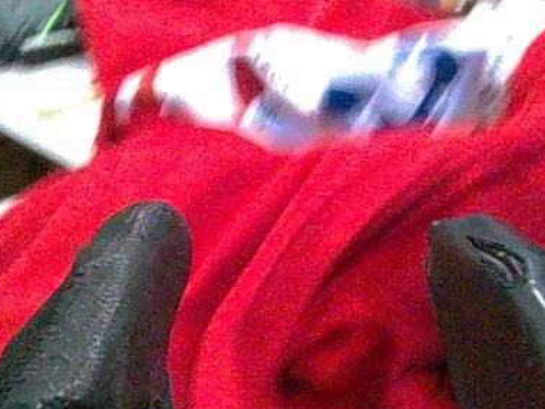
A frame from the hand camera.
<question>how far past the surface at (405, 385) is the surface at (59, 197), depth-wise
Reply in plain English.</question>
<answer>Estimated 1.2 in.</answer>
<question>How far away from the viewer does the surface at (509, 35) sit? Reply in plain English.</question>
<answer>Its depth is about 7.1 in.</answer>
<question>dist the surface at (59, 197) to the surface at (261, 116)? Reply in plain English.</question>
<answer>It's about 2.5 in.</answer>
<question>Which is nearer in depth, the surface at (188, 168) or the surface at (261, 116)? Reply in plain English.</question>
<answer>The surface at (188, 168) is nearer.</answer>
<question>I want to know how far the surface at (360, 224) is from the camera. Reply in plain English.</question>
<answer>Roughly 4.9 in.</answer>
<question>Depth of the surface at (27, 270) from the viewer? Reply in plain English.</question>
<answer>Somewhere near 5.1 in.</answer>
